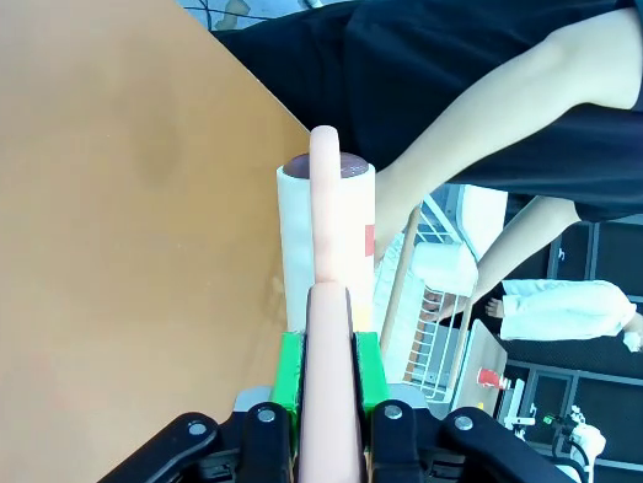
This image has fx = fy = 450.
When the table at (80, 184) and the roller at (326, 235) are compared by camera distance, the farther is the table.
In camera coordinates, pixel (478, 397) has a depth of 2100 millimeters.
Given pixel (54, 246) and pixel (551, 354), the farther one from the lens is pixel (551, 354).
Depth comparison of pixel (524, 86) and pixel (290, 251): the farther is pixel (524, 86).
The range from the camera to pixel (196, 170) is 456 millimeters.
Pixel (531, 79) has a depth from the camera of 429 millimeters.
